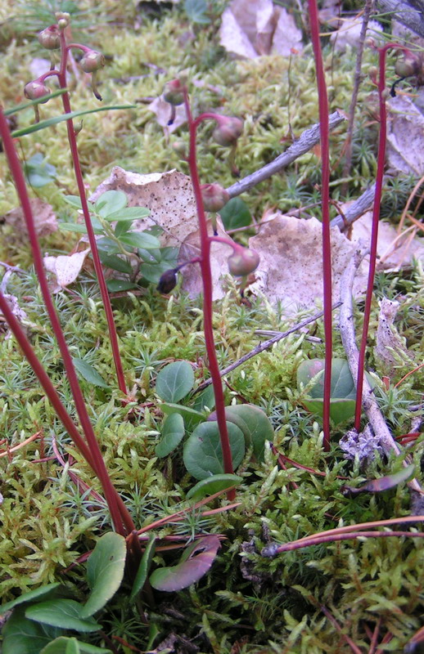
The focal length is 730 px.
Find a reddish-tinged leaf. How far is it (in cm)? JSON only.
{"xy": [381, 482], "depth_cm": 23.7}
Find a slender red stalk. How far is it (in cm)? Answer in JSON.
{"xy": [207, 298], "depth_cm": 21.9}
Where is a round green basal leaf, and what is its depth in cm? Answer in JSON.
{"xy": [105, 571], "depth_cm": 22.7}
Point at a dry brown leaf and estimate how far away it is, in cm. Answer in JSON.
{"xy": [298, 262], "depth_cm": 35.5}
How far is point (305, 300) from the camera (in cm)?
34.6
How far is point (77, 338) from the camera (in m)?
0.327
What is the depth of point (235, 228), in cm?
37.9
